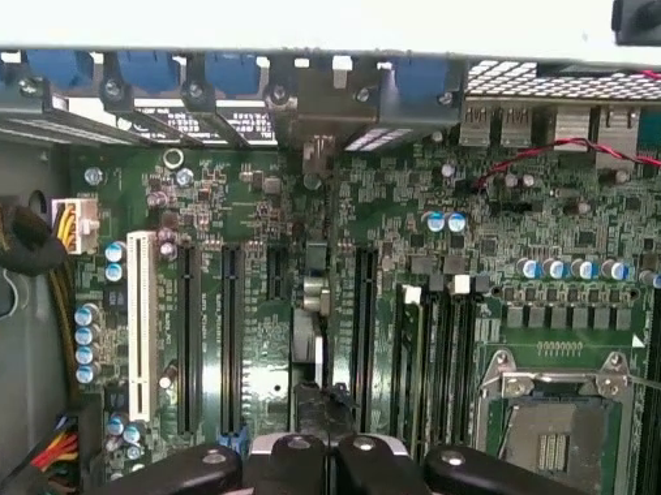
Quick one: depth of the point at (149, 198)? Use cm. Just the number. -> 22.6
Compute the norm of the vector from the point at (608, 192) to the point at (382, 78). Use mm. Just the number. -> 169
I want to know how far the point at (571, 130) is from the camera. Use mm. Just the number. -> 213
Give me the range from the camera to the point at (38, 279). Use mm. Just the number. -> 215
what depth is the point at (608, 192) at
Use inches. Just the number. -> 9.7
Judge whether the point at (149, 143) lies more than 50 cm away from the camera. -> no
